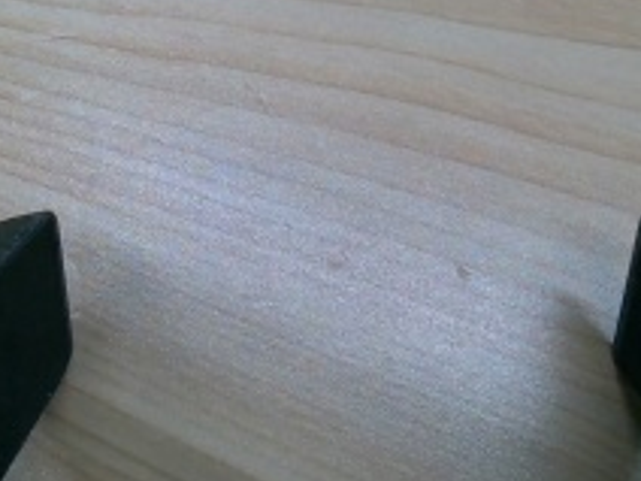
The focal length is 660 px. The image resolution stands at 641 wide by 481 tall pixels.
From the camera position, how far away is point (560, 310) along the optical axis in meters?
0.10

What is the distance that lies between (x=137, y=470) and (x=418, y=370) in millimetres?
43

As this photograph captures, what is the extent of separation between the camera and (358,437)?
0.10 m

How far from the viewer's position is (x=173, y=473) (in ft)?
0.30

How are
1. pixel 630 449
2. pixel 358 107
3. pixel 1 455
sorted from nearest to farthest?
pixel 1 455
pixel 630 449
pixel 358 107

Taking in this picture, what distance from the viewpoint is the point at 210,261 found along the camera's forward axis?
105 millimetres

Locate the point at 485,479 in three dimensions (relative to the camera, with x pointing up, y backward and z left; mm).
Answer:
(-33, -93, -23)

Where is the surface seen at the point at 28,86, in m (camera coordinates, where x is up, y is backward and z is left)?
(0.029, -0.119, 0.054)

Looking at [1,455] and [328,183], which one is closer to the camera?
[1,455]

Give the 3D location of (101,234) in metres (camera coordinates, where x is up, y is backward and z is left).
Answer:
(0.001, -0.107, 0.036)

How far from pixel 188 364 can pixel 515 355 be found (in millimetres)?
49

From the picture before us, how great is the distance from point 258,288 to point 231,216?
0.54 inches

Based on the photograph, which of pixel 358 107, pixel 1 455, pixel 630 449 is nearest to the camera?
pixel 1 455

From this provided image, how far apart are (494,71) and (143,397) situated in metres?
0.09

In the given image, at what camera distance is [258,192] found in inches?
4.38

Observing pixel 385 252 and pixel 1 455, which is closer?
pixel 1 455

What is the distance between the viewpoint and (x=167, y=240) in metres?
0.11

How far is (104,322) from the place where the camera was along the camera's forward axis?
100 millimetres

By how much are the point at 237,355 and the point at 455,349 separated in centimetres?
3.3

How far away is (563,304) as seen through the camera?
10.5 centimetres

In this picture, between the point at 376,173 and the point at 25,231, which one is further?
the point at 376,173

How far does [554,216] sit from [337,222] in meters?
0.04

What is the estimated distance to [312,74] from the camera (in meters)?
0.12
